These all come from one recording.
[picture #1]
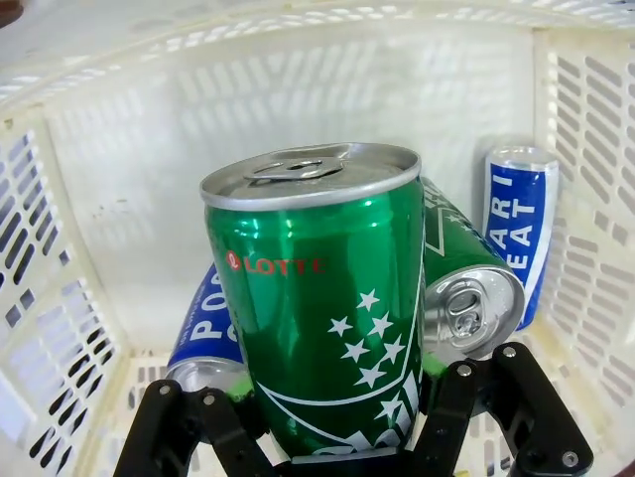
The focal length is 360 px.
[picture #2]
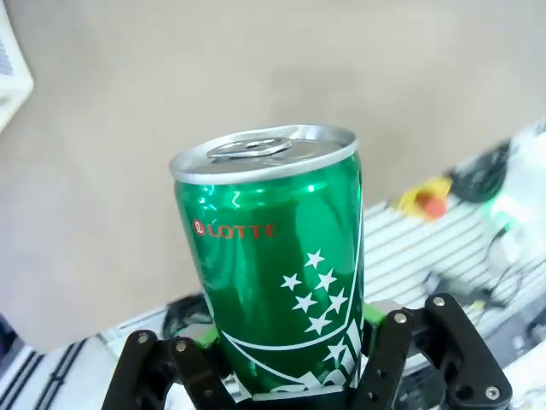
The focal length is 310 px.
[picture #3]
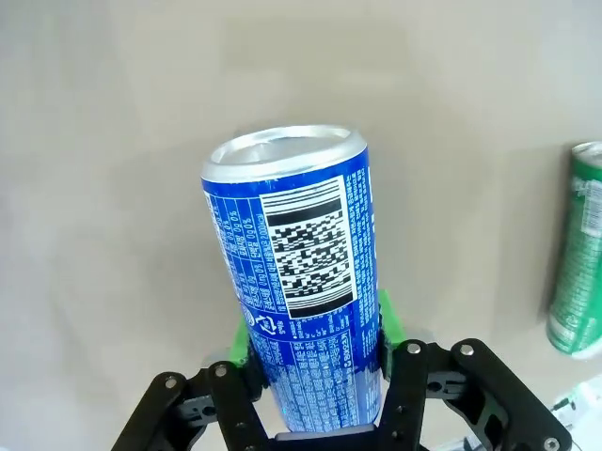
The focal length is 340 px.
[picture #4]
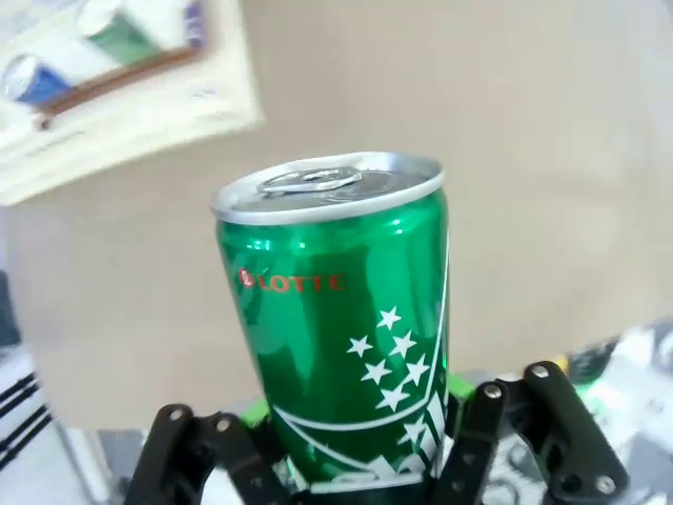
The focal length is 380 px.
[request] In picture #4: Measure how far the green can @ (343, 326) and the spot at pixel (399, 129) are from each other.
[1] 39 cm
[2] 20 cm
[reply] [1]
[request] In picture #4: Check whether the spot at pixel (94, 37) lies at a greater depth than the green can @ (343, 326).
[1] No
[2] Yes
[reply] [2]
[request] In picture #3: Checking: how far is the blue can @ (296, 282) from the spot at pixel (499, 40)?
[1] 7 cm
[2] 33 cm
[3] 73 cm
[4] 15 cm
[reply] [4]
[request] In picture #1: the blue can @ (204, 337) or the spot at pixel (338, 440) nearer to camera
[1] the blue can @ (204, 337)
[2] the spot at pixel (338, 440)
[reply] [2]
